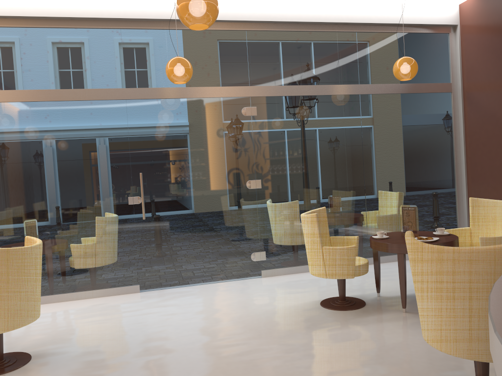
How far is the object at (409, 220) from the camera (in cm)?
460.5
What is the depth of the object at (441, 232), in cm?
459.8
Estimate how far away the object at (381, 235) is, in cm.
462.1
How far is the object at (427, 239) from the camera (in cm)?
432.5
